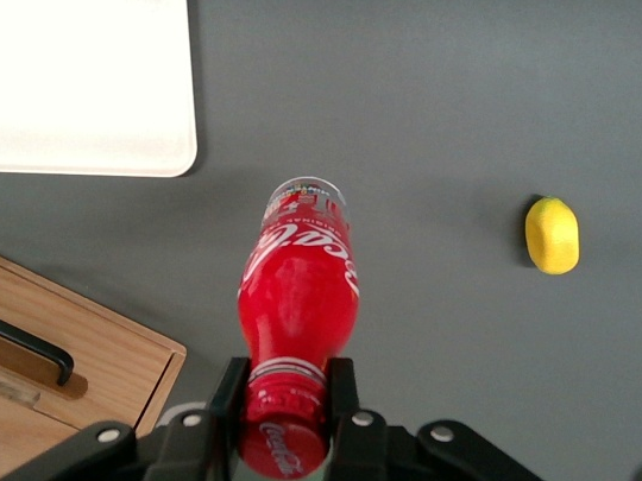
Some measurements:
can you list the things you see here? coke bottle, white tray, yellow lemon-like object, wooden drawer unit, black gripper
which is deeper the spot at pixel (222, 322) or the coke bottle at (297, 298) the spot at pixel (222, 322)
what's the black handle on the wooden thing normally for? pulling it open
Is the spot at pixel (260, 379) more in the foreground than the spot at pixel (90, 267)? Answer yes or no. yes
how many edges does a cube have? twelve
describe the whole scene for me a black gripper is holding a red coca-cola bottle above a plain grey surface. there's a white tray with rounded corners at the top left and part of a wooden piece with a black handle at the bottom left. a small yellow object that looks like a lemon sits by itself on the right.
